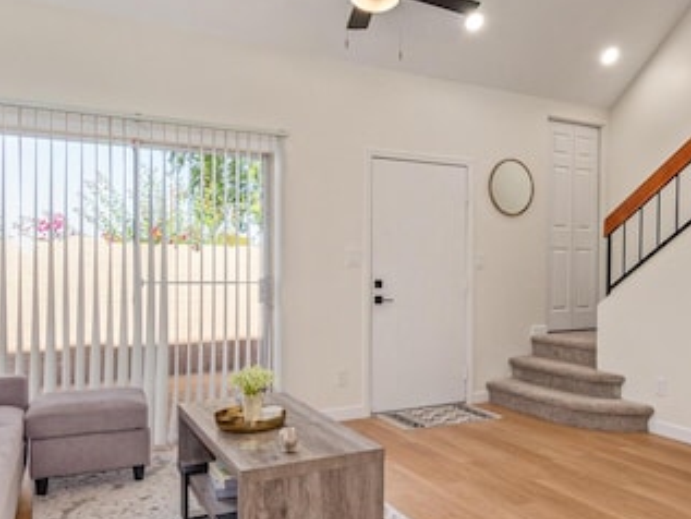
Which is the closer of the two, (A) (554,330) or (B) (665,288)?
(B) (665,288)

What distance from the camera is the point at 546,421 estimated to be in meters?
5.01

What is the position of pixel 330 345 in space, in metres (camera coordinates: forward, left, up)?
(5.11, 0.09, -0.68)

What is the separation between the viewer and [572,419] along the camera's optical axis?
4847 millimetres

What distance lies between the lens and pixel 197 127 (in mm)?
4601

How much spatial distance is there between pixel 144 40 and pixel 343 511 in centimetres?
342

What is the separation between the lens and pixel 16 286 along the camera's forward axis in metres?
4.18

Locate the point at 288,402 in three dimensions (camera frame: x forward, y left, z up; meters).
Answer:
(3.42, 0.28, -0.75)

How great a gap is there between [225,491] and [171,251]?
2.19 meters

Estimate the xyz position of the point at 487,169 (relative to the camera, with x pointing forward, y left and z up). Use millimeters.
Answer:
(5730, -1308, 818)

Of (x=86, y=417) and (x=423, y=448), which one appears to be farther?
(x=423, y=448)

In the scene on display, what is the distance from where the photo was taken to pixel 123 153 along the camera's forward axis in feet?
14.5

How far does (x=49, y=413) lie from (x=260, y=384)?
1321 mm

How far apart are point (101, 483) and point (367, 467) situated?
1912mm

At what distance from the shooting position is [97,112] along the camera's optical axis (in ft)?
14.2

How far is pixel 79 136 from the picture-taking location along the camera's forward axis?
434 cm

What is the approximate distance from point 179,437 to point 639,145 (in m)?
4.90

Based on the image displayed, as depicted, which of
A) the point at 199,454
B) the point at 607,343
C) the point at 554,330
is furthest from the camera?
the point at 554,330

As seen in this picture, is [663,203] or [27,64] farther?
[663,203]

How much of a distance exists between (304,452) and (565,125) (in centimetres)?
477

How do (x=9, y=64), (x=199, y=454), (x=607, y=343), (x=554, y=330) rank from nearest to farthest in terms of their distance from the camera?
(x=199, y=454), (x=9, y=64), (x=607, y=343), (x=554, y=330)

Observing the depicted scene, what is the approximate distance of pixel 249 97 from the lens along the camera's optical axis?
4.83 meters

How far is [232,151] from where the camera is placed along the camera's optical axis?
4737 millimetres
